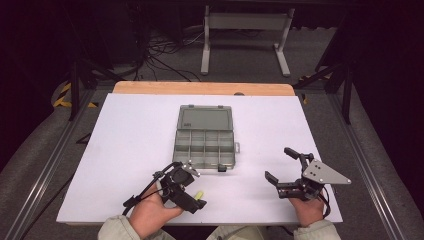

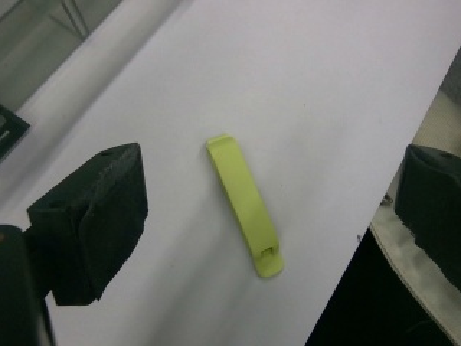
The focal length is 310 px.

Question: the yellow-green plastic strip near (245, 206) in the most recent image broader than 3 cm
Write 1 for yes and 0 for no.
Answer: 0

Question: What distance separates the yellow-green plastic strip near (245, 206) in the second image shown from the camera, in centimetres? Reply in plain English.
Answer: Relative to the camera, the yellow-green plastic strip near (245, 206) in the second image shown sits at a depth of 13.8 cm.

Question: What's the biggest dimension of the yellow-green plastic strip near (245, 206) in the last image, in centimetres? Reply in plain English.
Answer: The physical length of the yellow-green plastic strip near (245, 206) in the last image comes to roughly 6.9 cm.

